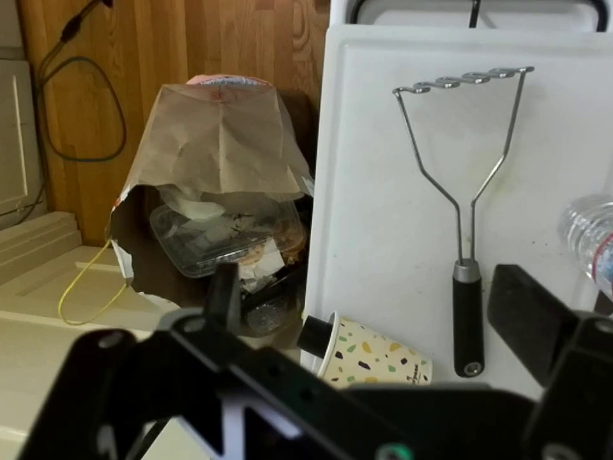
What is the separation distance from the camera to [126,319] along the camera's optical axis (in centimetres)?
117.2

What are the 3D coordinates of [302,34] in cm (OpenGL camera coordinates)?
(-1.3, 54.7, -131.2)

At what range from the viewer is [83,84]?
1.498 meters

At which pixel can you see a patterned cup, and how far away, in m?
[380, 352], 0.509 m

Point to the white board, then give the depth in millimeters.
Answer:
[373, 192], 485 millimeters

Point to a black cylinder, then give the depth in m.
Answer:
(315, 336), 0.498 m

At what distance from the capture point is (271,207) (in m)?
0.764

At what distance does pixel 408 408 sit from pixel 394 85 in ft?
1.317

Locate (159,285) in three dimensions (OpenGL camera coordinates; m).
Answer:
(-0.227, -0.087, -0.711)

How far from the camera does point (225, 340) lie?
0.109 m

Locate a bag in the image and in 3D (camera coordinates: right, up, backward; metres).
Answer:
[220, 146], at (-0.127, 0.123, -0.685)

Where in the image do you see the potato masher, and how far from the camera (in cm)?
[467, 270], 46.2 cm

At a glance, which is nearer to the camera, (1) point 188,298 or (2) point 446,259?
(2) point 446,259

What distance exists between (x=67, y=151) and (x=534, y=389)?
62.26 inches

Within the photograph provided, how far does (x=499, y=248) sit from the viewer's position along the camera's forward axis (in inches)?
18.75

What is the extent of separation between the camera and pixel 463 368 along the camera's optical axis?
0.486 metres

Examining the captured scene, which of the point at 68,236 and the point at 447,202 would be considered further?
the point at 68,236

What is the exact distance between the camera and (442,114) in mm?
449

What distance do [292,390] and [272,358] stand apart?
0.011 m

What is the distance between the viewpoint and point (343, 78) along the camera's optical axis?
1.500ft

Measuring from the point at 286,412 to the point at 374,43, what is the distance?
421 millimetres

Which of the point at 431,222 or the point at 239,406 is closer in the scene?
the point at 239,406
